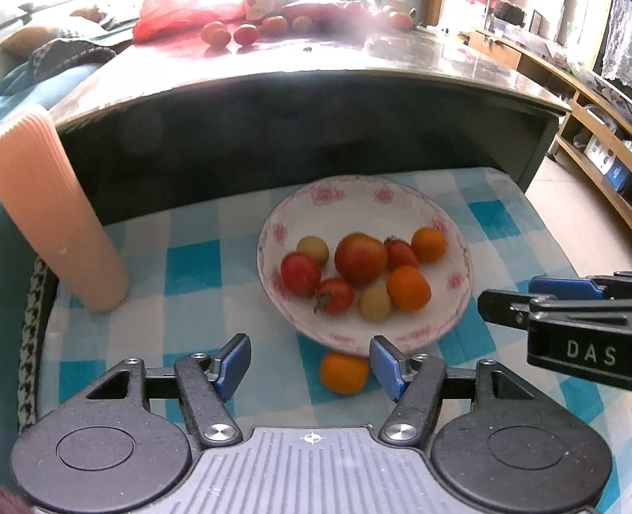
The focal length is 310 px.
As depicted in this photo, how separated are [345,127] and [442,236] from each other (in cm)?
13.6

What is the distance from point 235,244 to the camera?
0.29 meters

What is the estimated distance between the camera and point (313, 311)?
23.1cm

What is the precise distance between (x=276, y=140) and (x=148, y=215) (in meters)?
0.16

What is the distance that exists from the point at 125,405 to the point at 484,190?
0.40 metres

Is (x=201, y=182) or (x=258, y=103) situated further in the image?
(x=201, y=182)

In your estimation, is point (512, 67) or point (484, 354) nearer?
point (484, 354)

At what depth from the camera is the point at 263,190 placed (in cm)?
32.0

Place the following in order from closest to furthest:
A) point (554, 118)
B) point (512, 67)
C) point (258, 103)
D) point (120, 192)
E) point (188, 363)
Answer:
point (188, 363) < point (258, 103) < point (120, 192) < point (554, 118) < point (512, 67)

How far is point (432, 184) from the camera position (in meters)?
0.34

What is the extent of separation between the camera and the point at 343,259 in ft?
0.77

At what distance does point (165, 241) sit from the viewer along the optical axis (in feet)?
0.94

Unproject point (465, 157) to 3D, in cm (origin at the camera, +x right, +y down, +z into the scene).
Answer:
(18.7, -12.6, 34.0)

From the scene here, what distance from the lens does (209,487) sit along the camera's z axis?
0.04m

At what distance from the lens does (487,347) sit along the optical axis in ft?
0.75

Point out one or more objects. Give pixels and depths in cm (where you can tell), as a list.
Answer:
- big tomato [360,259]: 23.2 cm
- loose orange fruit [344,372]: 19.3 cm
- plate [457,256]: 25.2 cm
- pink cylinder [46,207]
- checked cloth [190,264]: 27.0 cm

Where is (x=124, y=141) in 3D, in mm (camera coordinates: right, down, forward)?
(-172, -106, 224)

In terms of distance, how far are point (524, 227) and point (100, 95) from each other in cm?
48.2
